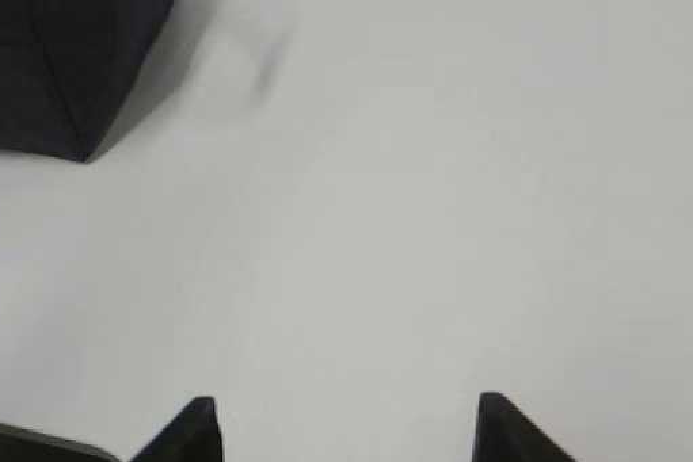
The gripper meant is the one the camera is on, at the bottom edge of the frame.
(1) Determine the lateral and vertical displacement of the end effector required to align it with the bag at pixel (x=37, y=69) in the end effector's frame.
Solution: It's 6.7in left and 1.4in up in the gripper's frame.
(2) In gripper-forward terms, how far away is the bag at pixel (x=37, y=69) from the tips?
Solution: That'd be 12.3in.
